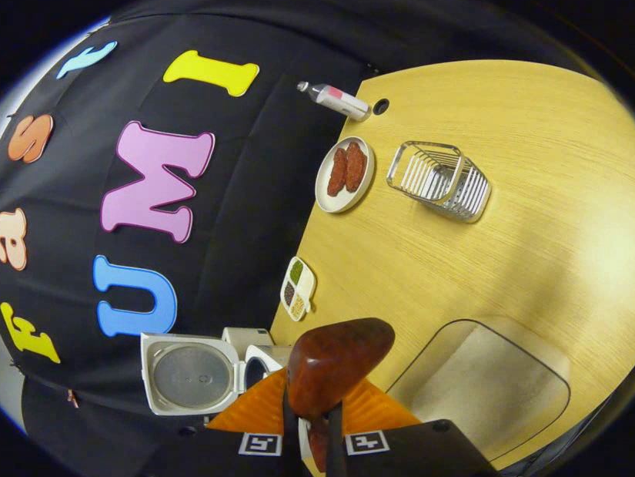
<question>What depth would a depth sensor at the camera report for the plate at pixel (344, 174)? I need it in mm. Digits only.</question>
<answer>555</answer>
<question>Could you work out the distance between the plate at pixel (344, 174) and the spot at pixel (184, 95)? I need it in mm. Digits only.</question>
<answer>560</answer>
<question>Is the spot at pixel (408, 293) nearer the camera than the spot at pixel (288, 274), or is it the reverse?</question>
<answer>spot at pixel (408, 293)</answer>
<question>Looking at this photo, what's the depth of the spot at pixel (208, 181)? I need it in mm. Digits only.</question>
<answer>647</answer>
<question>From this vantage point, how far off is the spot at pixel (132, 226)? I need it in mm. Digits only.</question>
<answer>574</answer>
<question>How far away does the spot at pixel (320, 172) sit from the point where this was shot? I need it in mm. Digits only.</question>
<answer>616</answer>
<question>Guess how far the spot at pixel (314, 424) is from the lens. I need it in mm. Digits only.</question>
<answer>78</answer>
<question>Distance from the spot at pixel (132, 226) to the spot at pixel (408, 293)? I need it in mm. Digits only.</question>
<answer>730</answer>
